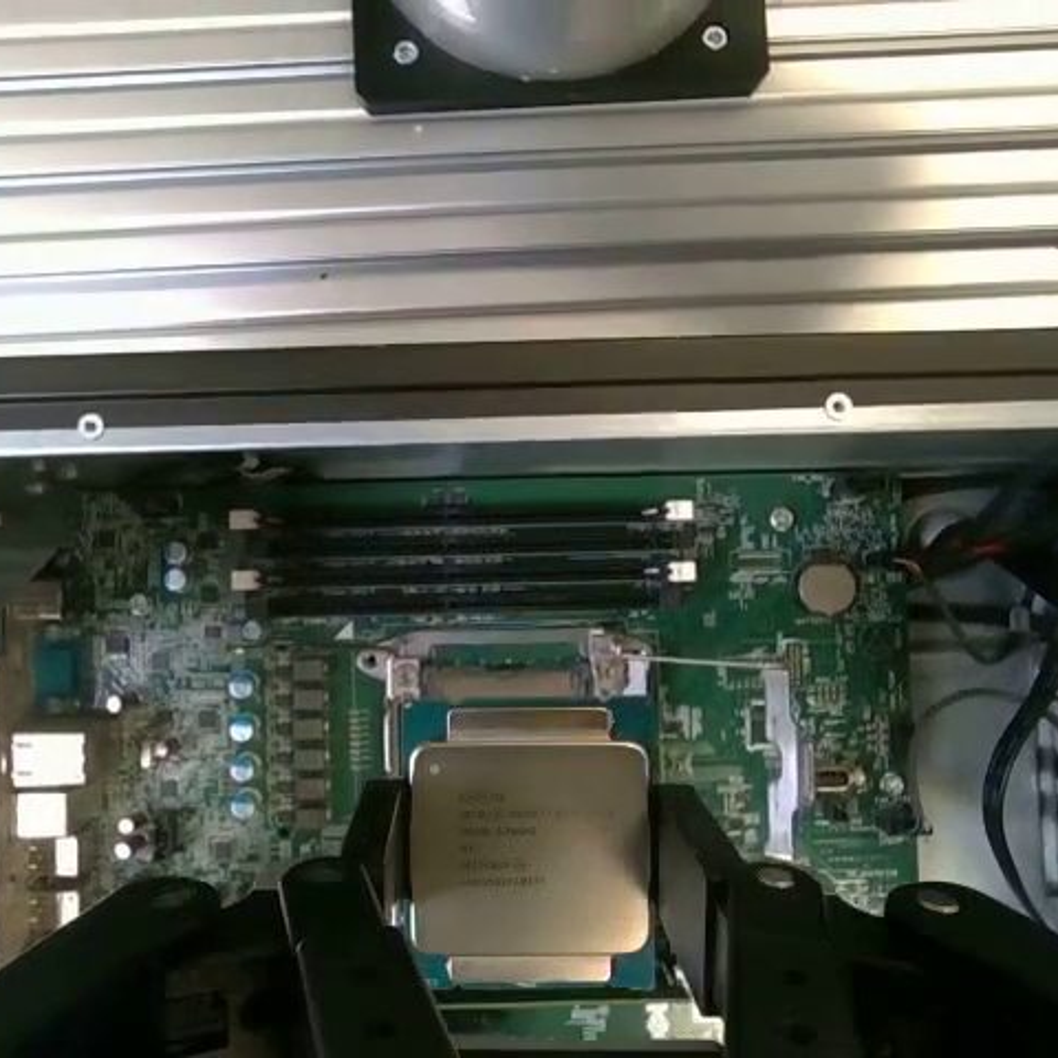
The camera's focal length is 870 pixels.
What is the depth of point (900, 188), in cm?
33.7
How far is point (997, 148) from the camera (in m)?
0.337
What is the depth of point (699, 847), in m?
0.121
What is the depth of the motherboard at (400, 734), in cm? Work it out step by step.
Physical size ≈ 28.4 cm
Endpoints: (109, 738), (907, 728)
Apparent size = √((907 - 109)² + (738 - 728)²) = 798 px
Distance from the camera = focal length × physical size / apparent size = 870 × 28.4 / 798 = 31.0 cm
